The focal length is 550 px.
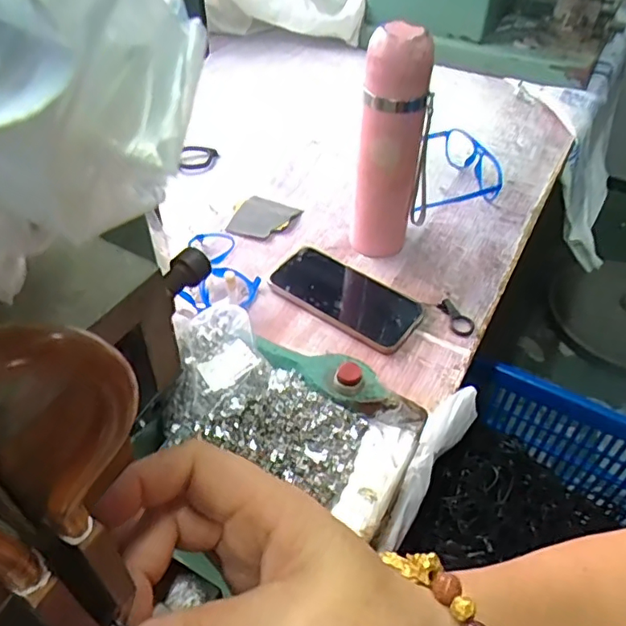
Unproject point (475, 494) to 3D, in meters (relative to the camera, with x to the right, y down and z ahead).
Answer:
(0.240, 0.269, 0.821)

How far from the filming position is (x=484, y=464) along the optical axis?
33.85 inches

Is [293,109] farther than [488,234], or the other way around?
[293,109]

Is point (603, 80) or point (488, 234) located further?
point (603, 80)

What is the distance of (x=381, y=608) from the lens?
19.7cm

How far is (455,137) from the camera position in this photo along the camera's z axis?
76.6 centimetres

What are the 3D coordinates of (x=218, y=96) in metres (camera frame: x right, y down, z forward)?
(-0.209, -0.478, 1.224)

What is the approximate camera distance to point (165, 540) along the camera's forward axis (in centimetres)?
20.7

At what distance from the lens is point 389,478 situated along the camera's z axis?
37.9 centimetres

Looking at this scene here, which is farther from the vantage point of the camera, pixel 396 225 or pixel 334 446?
pixel 396 225

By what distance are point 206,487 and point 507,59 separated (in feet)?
3.234

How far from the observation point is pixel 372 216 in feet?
2.012

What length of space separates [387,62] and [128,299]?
43.3 centimetres

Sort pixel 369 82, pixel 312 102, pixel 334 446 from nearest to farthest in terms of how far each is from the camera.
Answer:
pixel 334 446, pixel 369 82, pixel 312 102

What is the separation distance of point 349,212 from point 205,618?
22.35 inches

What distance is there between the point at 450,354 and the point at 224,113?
0.915 m

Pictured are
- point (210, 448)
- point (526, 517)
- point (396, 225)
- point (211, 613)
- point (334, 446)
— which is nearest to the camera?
point (211, 613)

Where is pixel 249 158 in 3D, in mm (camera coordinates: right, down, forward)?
(-145, -355, 1274)

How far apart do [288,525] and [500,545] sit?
675 mm

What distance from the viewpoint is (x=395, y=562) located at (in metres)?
0.248

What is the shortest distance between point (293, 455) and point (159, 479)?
0.628 feet

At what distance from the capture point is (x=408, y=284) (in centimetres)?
61.3

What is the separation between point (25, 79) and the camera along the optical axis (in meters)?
0.072
